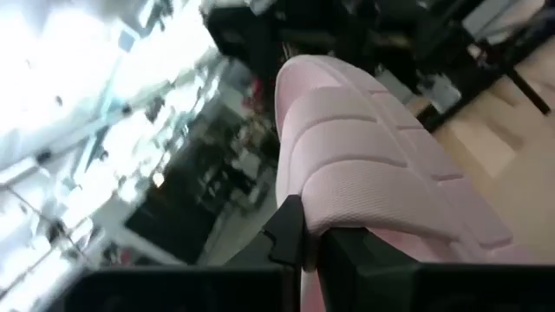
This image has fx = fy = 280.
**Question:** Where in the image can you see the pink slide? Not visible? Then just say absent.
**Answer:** 355,192

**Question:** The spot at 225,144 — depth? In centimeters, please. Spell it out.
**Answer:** four hundred fifty-seven centimetres

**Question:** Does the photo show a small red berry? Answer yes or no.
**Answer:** no

